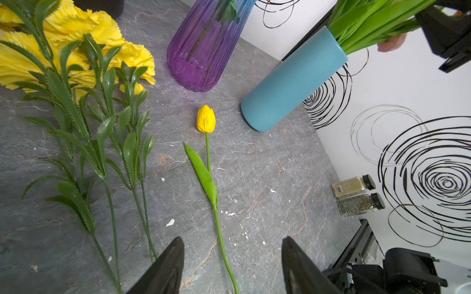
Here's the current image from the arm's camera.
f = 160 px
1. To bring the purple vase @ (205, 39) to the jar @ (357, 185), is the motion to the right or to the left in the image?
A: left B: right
B: right
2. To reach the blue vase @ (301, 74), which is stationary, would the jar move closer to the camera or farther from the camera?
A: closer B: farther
A: closer
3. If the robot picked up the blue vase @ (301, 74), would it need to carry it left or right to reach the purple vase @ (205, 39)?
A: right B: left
B: left
